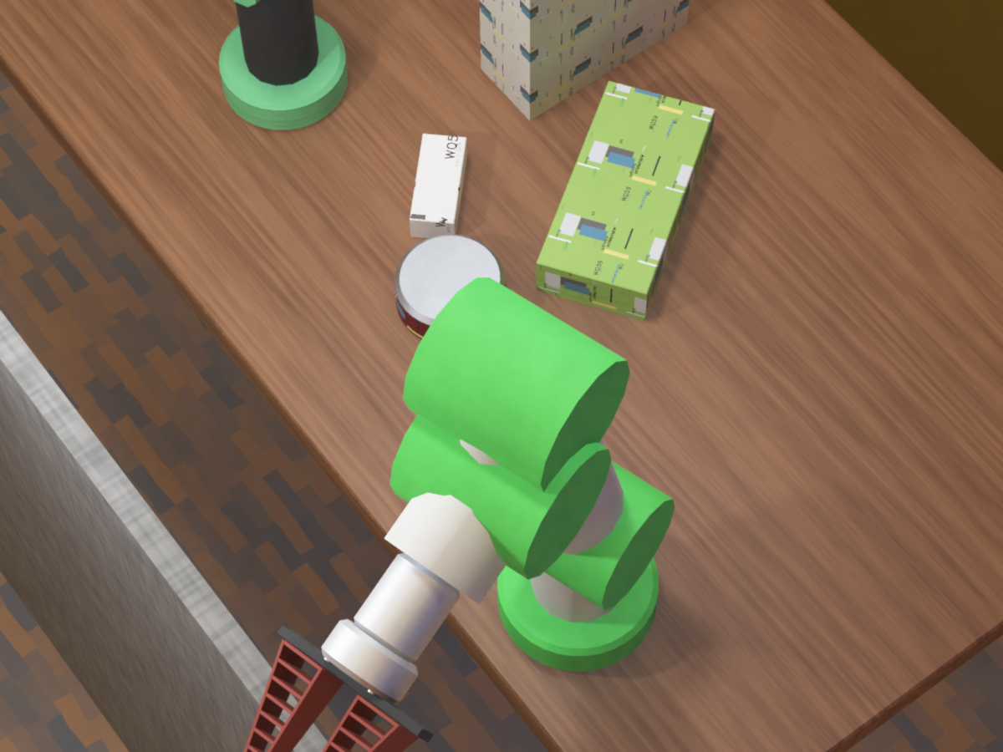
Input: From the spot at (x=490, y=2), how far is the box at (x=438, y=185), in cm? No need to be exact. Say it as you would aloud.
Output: fifteen centimetres
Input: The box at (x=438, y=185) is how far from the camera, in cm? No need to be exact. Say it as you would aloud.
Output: one hundred ninety-three centimetres
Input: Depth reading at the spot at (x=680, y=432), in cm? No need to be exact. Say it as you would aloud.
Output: one hundred eighty-four centimetres
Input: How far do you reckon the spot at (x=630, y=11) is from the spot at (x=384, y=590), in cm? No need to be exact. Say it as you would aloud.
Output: seventy-two centimetres
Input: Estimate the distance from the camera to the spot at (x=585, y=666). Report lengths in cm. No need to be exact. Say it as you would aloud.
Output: one hundred seventy-four centimetres
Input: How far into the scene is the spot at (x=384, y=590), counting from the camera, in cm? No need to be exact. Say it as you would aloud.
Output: one hundred forty centimetres
